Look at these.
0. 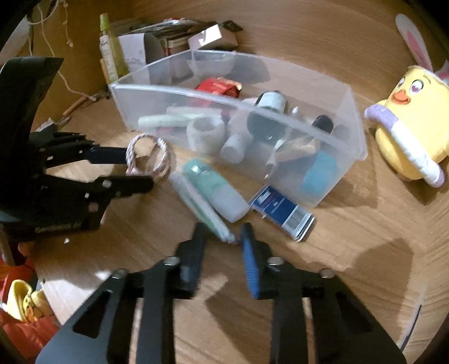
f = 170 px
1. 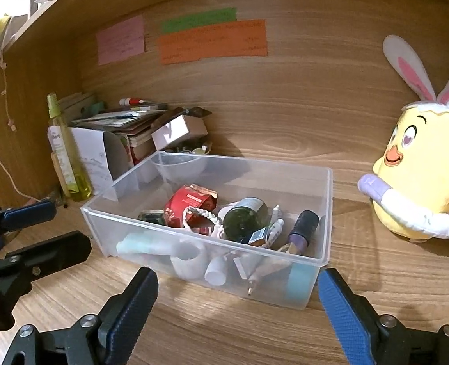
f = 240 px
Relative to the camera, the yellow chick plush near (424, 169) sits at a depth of 18.9 centimetres.
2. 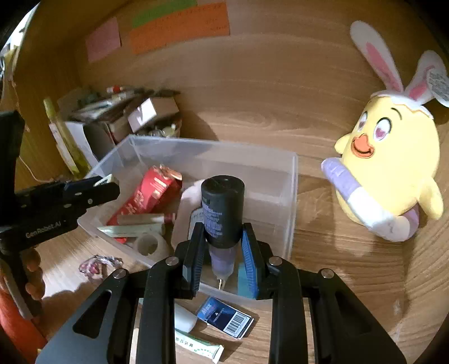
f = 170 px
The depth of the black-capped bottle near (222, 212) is 9.5 centimetres.
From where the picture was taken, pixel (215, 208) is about 9.5 centimetres away.
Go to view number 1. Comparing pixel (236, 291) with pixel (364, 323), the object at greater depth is pixel (236, 291).
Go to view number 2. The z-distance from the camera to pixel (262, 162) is 20.6 centimetres.
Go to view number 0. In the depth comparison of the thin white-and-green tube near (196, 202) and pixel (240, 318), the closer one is pixel (240, 318).
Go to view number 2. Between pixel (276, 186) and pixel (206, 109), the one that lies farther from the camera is pixel (206, 109).
